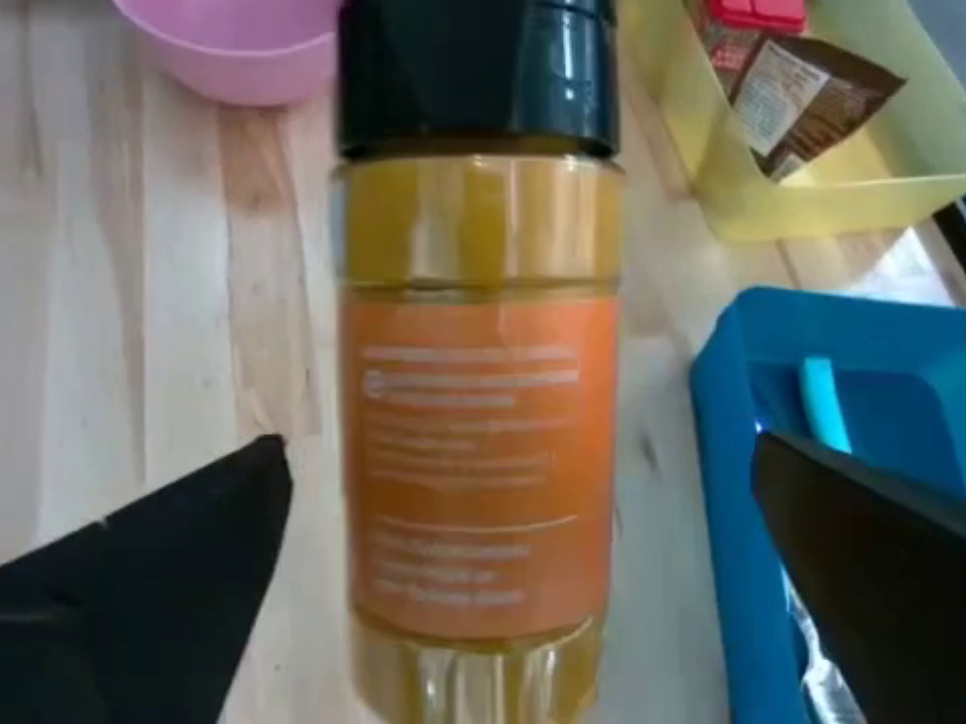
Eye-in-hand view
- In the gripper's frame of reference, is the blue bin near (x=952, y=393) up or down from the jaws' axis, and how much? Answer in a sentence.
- The gripper's vertical error to the blue bin near (x=952, y=393), expressed in its own frame, is 4.1 in down.
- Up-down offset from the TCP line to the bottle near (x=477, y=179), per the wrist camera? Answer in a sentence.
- In the wrist camera image, the vertical offset of the bottle from the gripper's pointing line is 1.9 in up.
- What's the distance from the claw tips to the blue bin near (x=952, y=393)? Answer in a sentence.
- The gap between the jaw tips and the blue bin is about 16.0 in.
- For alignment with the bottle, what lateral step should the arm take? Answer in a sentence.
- Compared with the fingertips, the bottle sits off to the side by 0.4 in left.
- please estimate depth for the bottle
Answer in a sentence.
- In this image, the depth of the bottle is roughly 3.1 in.
